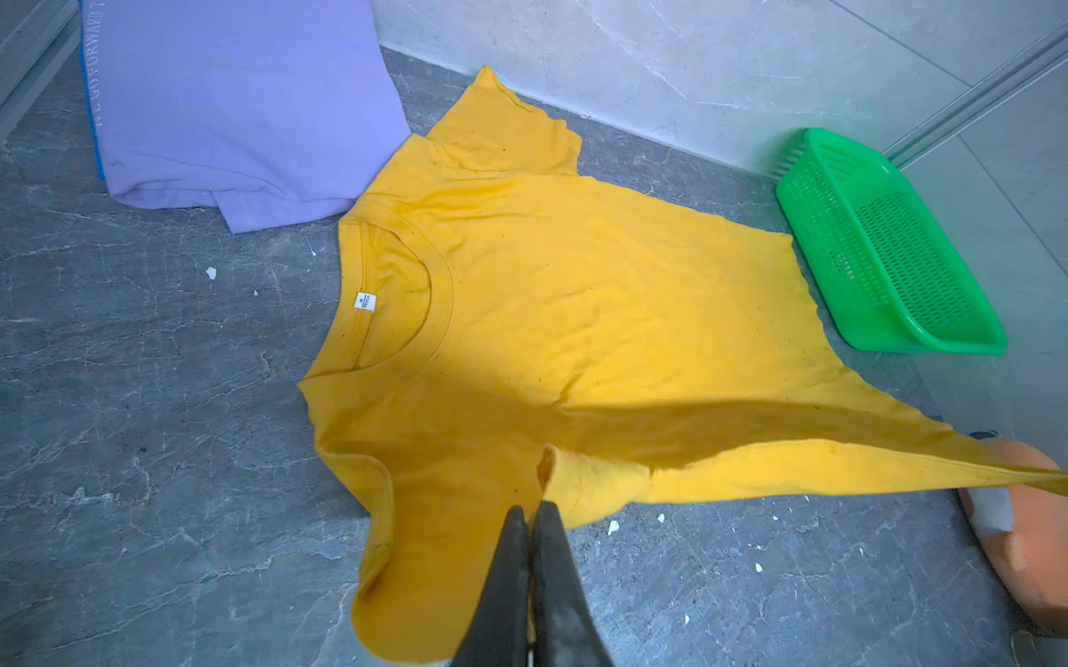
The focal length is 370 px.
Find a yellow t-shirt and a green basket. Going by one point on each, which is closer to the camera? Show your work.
Yellow t-shirt: at (587, 355), depth: about 38.1 cm
Green basket: at (936, 304), depth: about 61.5 cm
Depths: 38.1 < 61.5
Answer: yellow t-shirt
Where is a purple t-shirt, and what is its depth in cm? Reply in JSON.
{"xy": [246, 112], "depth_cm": 30.8}
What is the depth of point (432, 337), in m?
0.331
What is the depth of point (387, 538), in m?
0.241
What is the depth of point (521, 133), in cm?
48.6
